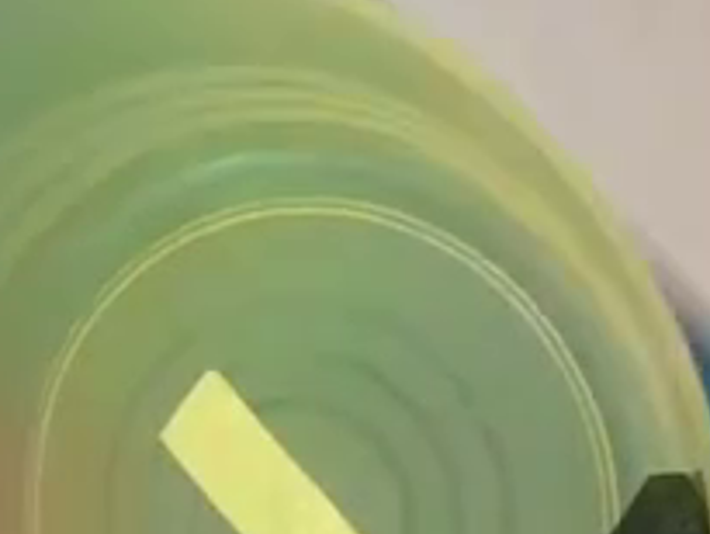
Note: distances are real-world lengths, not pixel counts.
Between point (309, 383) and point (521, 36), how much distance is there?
0.111 metres

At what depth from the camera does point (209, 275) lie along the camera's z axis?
0.511 feet

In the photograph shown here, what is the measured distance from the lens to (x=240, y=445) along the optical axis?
155mm

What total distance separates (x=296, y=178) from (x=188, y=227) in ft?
0.055

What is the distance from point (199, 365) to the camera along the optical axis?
0.516 feet

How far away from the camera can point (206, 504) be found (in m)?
0.156

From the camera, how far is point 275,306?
0.501ft

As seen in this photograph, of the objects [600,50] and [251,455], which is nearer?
[251,455]

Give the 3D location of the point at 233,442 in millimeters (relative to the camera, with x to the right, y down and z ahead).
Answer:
(-15, 23, 155)

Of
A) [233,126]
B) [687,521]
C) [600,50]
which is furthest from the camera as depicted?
[600,50]

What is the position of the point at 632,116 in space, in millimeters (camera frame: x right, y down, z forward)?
(55, -30, 218)

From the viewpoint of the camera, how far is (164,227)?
0.156 m

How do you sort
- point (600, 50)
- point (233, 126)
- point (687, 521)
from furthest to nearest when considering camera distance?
point (600, 50) → point (233, 126) → point (687, 521)

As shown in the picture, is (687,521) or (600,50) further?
(600,50)

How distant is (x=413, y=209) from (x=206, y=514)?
0.165 feet

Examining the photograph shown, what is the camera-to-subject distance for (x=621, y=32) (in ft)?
0.734

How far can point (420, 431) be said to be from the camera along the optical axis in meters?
0.145

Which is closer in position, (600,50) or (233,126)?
(233,126)

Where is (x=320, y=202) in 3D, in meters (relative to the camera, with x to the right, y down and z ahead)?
(-0.004, -0.008, 0.148)

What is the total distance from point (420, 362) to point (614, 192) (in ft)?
0.285

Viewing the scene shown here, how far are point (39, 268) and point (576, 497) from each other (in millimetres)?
77

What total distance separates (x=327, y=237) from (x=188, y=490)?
0.040 meters

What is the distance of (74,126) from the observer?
0.151m
